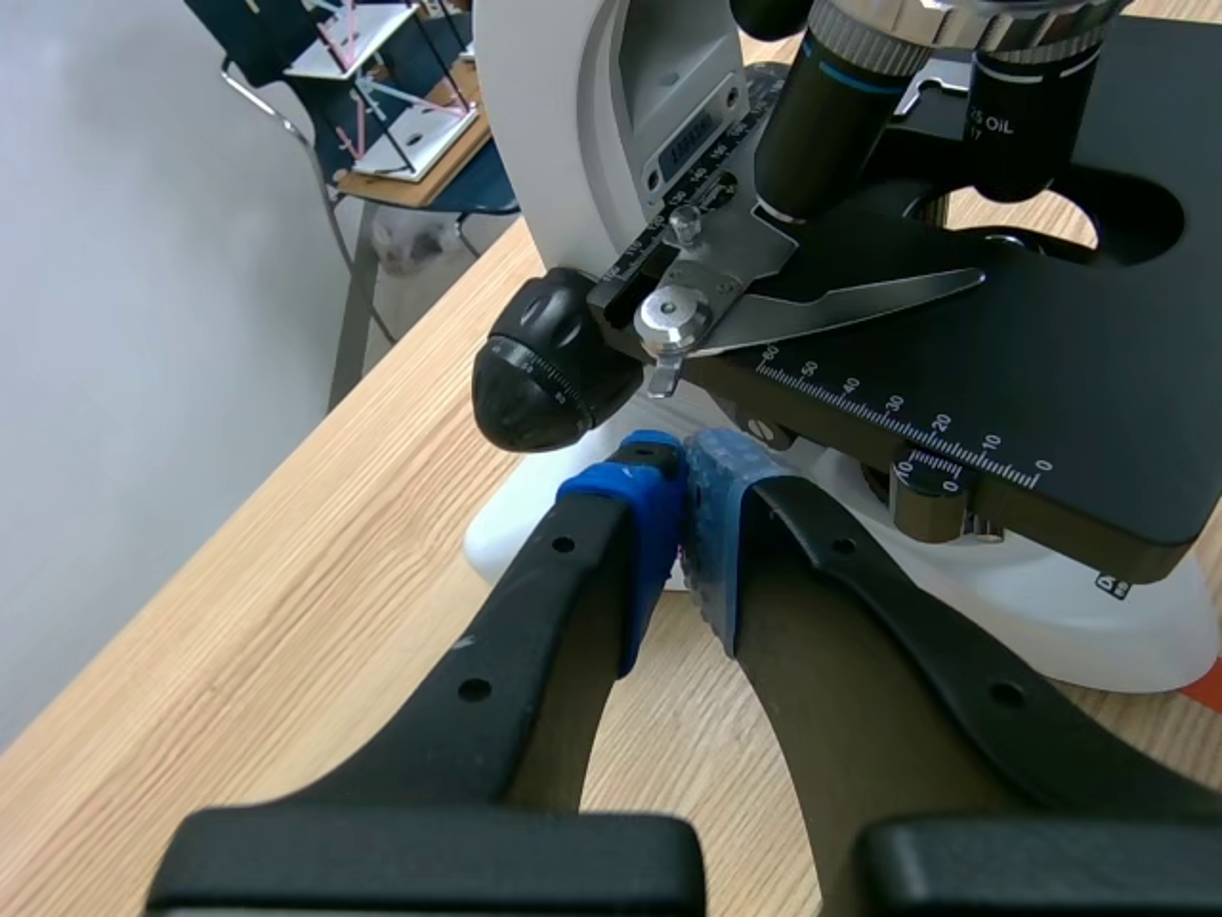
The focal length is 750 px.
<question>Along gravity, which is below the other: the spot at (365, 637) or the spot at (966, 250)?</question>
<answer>the spot at (365, 637)</answer>
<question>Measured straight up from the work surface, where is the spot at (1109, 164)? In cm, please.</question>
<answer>about 18.7 cm</answer>
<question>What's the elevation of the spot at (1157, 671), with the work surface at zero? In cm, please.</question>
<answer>about 2.7 cm</answer>
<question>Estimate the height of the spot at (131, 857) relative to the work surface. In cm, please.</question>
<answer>about 0.0 cm</answer>
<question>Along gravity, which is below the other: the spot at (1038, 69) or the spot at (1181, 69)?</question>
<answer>the spot at (1181, 69)</answer>
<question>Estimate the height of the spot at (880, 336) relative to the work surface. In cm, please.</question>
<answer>about 18.7 cm</answer>
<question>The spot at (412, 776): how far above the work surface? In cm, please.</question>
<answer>about 26.1 cm</answer>
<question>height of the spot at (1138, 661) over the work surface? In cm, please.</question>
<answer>about 3.4 cm</answer>
